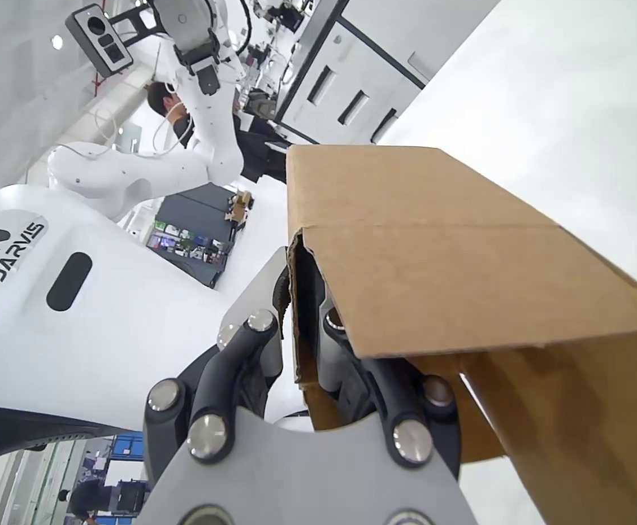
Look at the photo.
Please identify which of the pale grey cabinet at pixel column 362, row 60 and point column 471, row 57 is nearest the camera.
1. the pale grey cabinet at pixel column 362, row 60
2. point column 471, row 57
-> 2. point column 471, row 57
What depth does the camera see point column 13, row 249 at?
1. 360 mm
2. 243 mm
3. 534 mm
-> 2. 243 mm
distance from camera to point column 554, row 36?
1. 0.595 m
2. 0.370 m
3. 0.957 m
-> 2. 0.370 m
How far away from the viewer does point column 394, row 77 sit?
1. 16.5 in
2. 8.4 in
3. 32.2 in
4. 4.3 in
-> 3. 32.2 in
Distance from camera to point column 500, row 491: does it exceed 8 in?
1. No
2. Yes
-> 2. Yes
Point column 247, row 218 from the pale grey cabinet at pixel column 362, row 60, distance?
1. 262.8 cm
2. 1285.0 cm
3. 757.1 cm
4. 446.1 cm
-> 4. 446.1 cm
